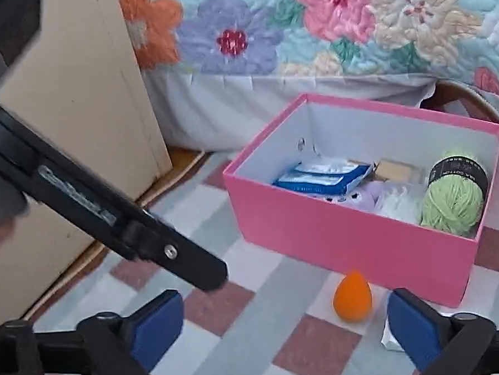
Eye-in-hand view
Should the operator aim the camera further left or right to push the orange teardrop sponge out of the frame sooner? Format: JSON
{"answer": "left"}
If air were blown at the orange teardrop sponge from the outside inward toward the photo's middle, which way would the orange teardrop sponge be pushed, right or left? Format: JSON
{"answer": "left"}
